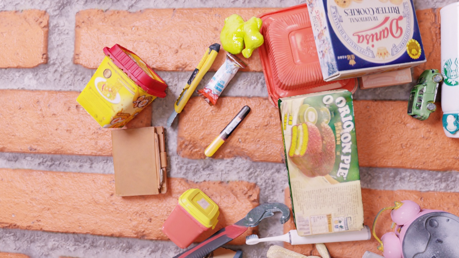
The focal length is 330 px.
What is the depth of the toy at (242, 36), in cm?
59.7
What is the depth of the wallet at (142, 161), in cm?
63.6
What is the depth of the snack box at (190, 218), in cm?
59.5
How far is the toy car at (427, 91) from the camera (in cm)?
57.5
